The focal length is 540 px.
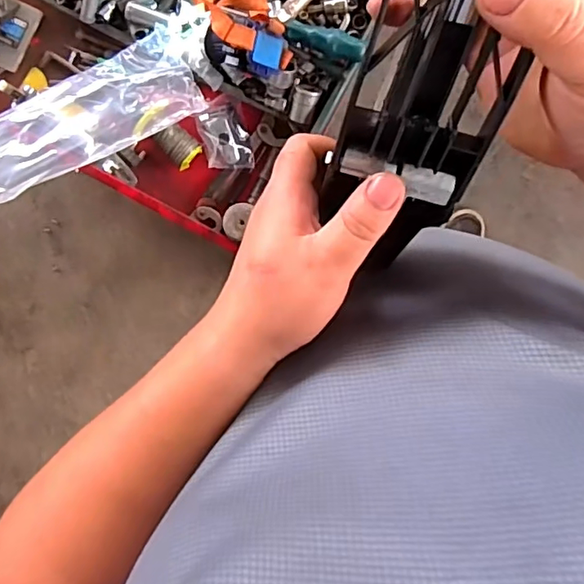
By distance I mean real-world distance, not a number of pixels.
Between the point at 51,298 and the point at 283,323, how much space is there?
128.8 centimetres

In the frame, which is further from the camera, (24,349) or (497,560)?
(24,349)

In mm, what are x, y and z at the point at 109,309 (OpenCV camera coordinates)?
(-508, 42, 1444)

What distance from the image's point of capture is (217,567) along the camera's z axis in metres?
0.238

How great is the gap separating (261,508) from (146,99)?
1.699 ft

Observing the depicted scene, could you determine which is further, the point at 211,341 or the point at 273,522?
the point at 211,341

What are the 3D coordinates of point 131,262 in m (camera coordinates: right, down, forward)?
(-0.443, -0.084, 1.417)

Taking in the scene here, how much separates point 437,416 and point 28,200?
1.382 meters

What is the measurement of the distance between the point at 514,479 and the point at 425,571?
49mm

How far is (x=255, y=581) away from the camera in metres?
0.228

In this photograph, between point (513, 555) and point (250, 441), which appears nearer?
point (513, 555)

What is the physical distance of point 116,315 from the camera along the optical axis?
1453 mm

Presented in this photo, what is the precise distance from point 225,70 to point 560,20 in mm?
486

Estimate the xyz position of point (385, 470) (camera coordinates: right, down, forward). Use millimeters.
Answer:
(36, 72, 256)

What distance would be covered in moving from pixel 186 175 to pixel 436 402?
49.5 centimetres

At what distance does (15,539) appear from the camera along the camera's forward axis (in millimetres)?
316

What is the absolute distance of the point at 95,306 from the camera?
143.1 centimetres

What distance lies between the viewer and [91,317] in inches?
56.47

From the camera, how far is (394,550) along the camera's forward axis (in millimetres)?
227

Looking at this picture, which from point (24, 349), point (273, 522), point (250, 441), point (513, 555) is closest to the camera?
point (513, 555)

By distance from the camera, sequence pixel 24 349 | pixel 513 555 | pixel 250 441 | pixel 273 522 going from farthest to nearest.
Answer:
pixel 24 349 → pixel 250 441 → pixel 273 522 → pixel 513 555

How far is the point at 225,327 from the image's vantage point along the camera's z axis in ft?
0.995

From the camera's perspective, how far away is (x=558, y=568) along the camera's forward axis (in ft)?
0.674
